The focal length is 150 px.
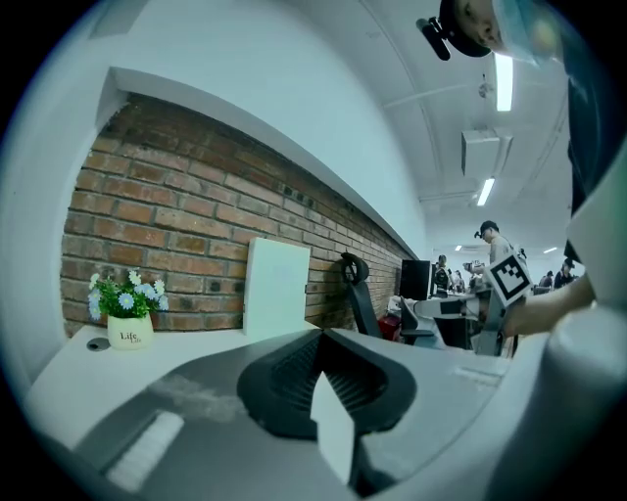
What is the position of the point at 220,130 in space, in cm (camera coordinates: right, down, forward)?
(-33.4, -42.9, 37.1)

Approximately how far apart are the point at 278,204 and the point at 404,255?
216.9 centimetres

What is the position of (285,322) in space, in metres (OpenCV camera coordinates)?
(-0.118, 0.259, 0.519)

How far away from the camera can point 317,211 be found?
0.726m

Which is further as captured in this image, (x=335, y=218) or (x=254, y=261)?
(x=335, y=218)

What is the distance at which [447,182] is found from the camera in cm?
229.2

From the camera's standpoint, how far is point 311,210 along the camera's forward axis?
2.273 ft

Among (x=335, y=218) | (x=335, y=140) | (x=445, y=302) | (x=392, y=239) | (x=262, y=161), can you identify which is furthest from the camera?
(x=392, y=239)

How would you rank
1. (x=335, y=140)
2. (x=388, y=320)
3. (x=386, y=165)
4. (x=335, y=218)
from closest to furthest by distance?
(x=335, y=140) < (x=335, y=218) < (x=386, y=165) < (x=388, y=320)

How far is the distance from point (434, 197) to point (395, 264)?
2.346 meters

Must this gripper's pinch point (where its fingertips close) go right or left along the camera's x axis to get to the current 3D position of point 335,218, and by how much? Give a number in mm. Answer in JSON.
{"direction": "right", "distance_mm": 98}

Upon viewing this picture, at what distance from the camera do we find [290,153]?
19.27 inches

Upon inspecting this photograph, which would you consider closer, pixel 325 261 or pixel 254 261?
pixel 254 261

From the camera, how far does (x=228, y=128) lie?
1.273ft

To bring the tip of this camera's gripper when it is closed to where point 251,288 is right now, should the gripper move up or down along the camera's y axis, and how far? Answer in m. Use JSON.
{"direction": "down", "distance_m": 0.054}

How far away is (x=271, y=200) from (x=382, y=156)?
3.525ft

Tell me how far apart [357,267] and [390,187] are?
0.949 metres

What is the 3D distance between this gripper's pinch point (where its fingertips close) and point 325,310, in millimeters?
713

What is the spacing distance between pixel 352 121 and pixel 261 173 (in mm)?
678

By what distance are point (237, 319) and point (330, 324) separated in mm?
534

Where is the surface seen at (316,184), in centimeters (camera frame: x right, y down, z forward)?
(-0.1, -35.5, 71.5)

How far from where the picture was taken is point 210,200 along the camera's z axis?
38.4 centimetres

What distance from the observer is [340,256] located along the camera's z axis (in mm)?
866

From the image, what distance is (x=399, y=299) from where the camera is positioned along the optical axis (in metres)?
1.555

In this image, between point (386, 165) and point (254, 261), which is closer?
point (254, 261)

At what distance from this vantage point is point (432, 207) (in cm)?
306.0

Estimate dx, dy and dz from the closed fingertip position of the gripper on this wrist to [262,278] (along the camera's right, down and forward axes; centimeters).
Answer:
(-18.4, 2.6, 34.4)
